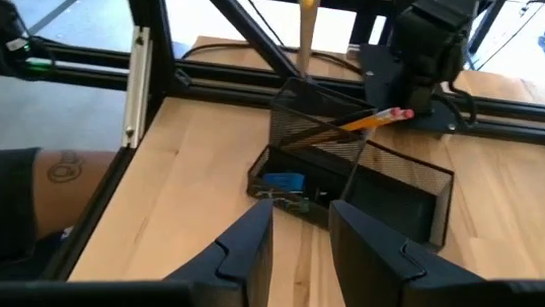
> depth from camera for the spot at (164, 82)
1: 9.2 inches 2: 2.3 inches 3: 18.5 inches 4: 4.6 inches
3
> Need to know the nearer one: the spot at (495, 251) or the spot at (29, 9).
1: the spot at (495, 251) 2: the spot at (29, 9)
1
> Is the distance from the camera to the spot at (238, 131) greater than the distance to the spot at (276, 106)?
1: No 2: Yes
2
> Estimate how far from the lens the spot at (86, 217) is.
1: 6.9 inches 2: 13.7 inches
2
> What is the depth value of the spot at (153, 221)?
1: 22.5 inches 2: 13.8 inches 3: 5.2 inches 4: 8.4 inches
2
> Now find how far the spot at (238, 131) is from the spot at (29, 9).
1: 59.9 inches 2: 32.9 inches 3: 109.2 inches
3
